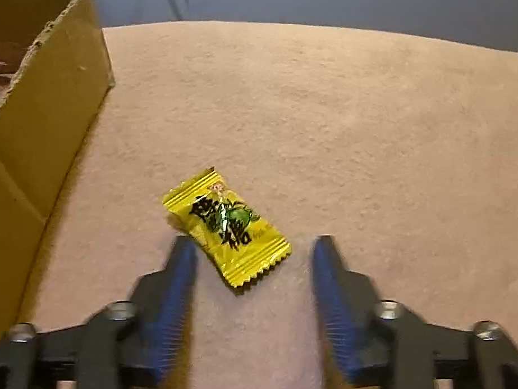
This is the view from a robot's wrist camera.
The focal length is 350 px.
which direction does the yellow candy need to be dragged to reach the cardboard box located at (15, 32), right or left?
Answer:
left
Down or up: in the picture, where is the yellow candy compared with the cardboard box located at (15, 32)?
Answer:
down
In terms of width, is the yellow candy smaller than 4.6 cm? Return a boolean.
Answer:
true
